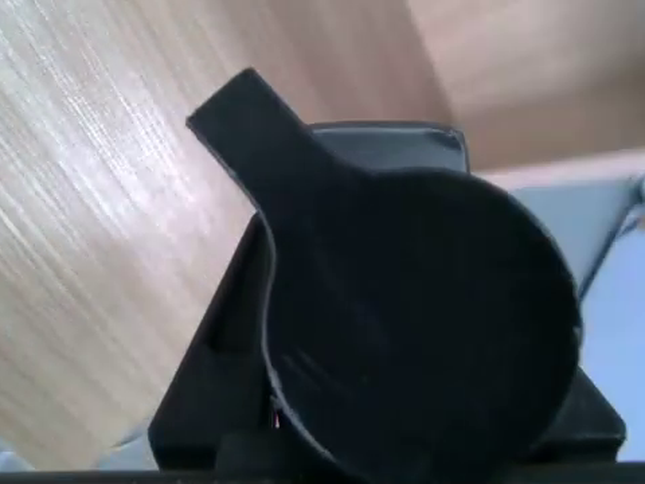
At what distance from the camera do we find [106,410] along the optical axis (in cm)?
26.1

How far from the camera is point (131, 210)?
27.1 centimetres

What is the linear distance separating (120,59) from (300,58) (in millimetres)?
139

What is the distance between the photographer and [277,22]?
1.120 ft

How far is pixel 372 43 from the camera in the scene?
39.9 centimetres

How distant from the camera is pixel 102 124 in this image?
0.264 m

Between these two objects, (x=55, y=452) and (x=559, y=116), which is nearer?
(x=55, y=452)

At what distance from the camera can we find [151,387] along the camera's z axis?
0.905 feet

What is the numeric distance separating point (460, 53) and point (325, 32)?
12.6cm

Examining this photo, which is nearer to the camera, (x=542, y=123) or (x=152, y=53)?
(x=152, y=53)

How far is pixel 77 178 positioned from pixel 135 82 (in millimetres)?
72

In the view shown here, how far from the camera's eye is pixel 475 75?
15.70 inches

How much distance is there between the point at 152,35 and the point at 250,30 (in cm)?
7.6

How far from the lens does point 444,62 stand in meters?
0.414

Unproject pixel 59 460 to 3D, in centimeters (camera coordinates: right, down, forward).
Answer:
(-15.2, 12.6, 24.7)

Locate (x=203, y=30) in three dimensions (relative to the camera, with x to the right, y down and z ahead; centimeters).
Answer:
(-8.4, -14.9, 30.5)

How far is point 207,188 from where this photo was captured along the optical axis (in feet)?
0.991

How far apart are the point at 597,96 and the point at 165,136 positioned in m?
0.317

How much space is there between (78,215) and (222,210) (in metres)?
0.091

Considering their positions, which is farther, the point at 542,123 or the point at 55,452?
the point at 542,123

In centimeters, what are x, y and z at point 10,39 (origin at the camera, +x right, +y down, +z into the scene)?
(-17.4, -11.3, 23.7)
